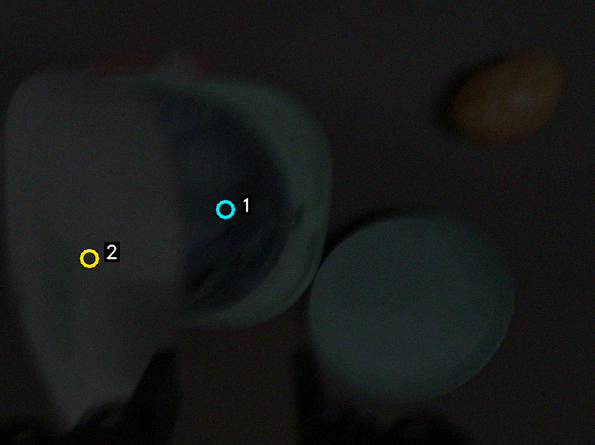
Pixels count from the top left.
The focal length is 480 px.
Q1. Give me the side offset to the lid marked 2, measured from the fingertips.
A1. left by 5.9 centimeters

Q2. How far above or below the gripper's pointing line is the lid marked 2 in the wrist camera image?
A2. up by 2.6 centimeters

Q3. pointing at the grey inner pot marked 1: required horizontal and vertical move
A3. left by 1.6 centimeters, then up by 2.9 centimeters

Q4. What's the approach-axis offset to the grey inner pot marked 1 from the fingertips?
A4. approximately 13.8 centimeters

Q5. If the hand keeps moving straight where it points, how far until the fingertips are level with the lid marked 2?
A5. approximately 3.1 centimeters

